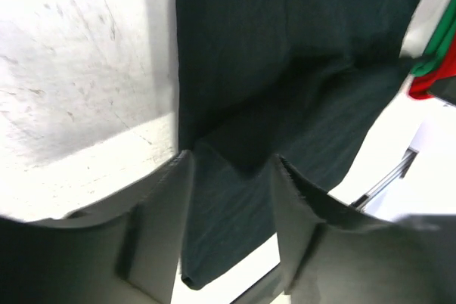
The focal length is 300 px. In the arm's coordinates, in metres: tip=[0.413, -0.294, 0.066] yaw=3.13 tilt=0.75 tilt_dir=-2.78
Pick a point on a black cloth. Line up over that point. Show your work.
Black cloth: pixel (293, 27)
Going straight down, the gripper lands at: (186, 123)
Gap right in the picture ≈ 0.083 m
Gap up in the picture ≈ 0.040 m
Picture right, in the arm's axes = (cos(yaw), sin(yaw)) = (cos(3.13), sin(3.13)) = (-1.000, 0.012)
Picture up, in the arm's axes = (-sin(yaw), cos(yaw)) = (-0.012, -1.000)
Move = gap right × picture right + gap up × picture up = 0.083 × (-1.000, 0.012) + 0.040 × (-0.012, -1.000) = (-0.083, -0.039) m
Target = tip + move = (0.413, -0.294) + (-0.083, -0.039) = (0.330, -0.333) m
Length of the move = √((-0.083)² + (-0.039)²) = 0.092 m
Lined up already (within 0.02 m)? 0.092 ≥ 0.02, so no
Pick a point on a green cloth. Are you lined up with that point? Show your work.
Green cloth: pixel (439, 43)
Going straight down, the gripper lands at: (186, 123)
Gap right in the picture ≈ 0.364 m
Gap up in the picture ≈ -0.035 m, after correcting for the viewing angle (in raw pixels, the point is above the landing spot)
Picture right, in the arm's axes = (cos(yaw), sin(yaw)) = (cos(3.13), sin(3.13)) = (-1.000, 0.012)
Picture up, in the arm's axes = (-sin(yaw), cos(yaw)) = (-0.012, -1.000)
Move = gap right × picture right + gap up × picture up = 0.364 × (-1.000, 0.012) + (-0.035) × (-0.012, -1.000) = (-0.364, 0.039) m
Target = tip + move = (0.413, -0.294) + (-0.364, 0.039) = (0.049, -0.255) m
Length of the move = √((-0.364)² + 0.039²) = 0.366 m
Lined up (within 0.02 m)? 0.366 ≥ 0.02, so no
